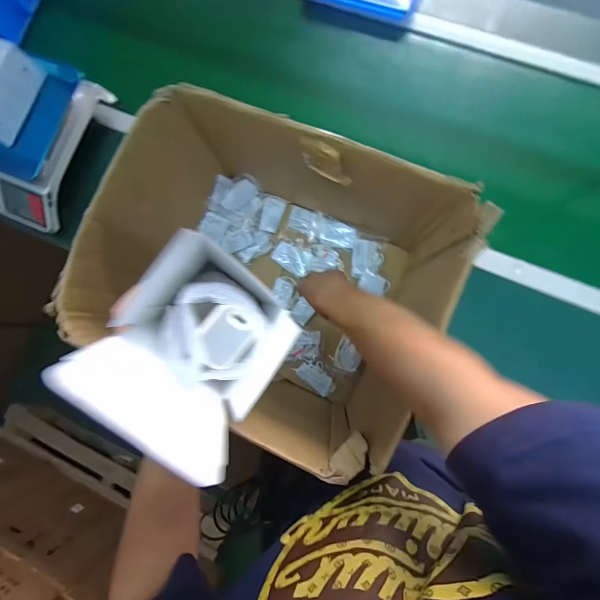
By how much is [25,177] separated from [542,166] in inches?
48.50

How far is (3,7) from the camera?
2.371ft

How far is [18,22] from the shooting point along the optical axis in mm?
754

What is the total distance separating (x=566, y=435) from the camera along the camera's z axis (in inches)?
6.67

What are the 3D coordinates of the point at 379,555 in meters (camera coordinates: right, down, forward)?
(0.064, 0.207, 0.245)

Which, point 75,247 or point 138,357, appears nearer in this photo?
point 138,357

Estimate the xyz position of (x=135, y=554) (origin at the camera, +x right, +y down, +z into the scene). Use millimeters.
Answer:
(-157, 242, 287)

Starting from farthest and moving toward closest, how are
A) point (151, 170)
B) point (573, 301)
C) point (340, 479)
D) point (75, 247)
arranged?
1. point (573, 301)
2. point (151, 170)
3. point (75, 247)
4. point (340, 479)

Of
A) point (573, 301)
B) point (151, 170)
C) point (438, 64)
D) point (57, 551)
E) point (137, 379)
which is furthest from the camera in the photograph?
point (57, 551)

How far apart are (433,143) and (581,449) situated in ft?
2.682

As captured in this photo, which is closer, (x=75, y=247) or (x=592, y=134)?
(x=75, y=247)

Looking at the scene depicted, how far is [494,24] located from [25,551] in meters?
2.008

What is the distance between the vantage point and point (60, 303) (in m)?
0.376

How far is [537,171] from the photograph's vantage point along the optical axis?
773 millimetres

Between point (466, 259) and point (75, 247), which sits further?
point (75, 247)

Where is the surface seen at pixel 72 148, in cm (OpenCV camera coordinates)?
(-49.6, -32.9, 65.7)

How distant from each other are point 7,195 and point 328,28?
2.755ft

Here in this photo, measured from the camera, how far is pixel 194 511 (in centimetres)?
32.2

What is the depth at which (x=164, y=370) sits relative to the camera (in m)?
0.152

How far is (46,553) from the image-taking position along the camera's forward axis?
102.0cm

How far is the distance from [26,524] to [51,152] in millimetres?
1281

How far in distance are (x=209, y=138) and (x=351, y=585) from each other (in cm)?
54.4

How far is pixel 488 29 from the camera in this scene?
2.258 ft
